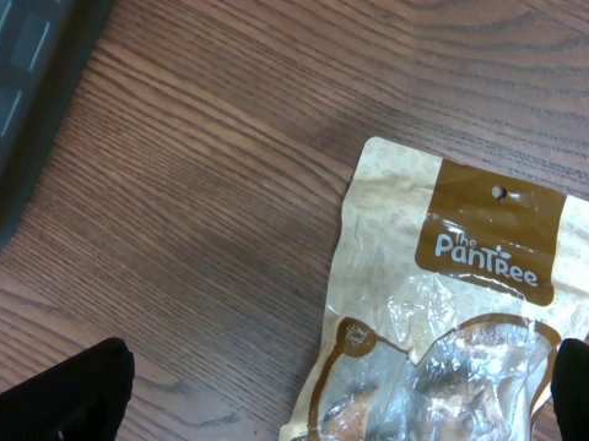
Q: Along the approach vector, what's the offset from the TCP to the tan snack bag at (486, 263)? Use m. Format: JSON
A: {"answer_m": 0.098}
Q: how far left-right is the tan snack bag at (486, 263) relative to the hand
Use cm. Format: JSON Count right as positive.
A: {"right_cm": 7.5}
